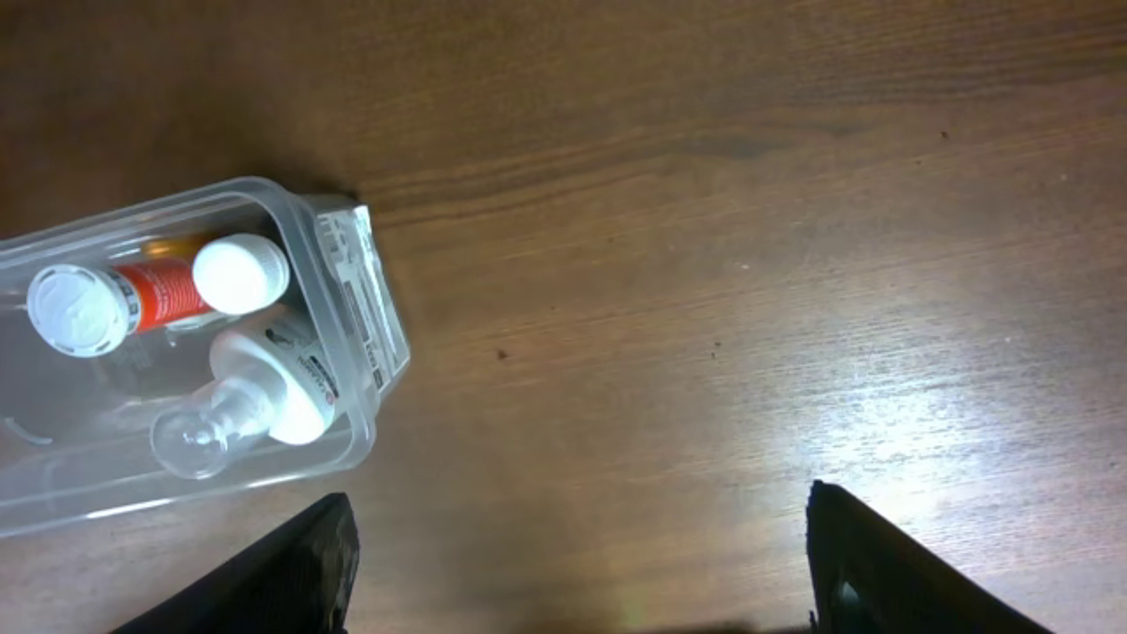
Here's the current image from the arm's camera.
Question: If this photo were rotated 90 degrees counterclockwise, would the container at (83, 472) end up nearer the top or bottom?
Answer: bottom

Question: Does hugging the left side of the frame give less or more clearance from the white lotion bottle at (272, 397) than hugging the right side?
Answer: less

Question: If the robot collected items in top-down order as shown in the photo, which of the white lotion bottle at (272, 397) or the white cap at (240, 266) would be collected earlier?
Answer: the white cap

